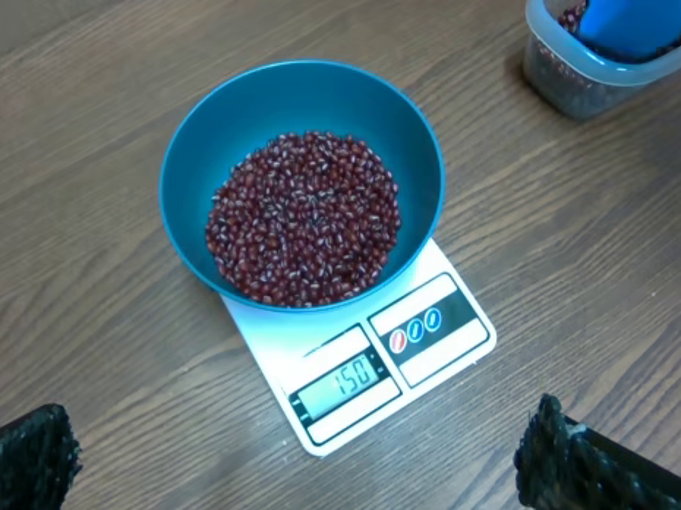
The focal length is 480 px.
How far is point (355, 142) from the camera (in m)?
0.339
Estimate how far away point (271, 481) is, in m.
0.314
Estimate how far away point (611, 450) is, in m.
0.074
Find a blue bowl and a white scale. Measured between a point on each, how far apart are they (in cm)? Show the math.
Blue bowl: pixel (299, 95), depth ≈ 32.7 cm
White scale: pixel (352, 359), depth ≈ 32.2 cm
Gap across the image ≈ 18.4 cm
Depth gap = 32.7 - 32.2 = 0.5 cm
Straight-line distance = √(gap across the image² + depth gap²) = √(18.4² + 0.5²) = 18.4 cm
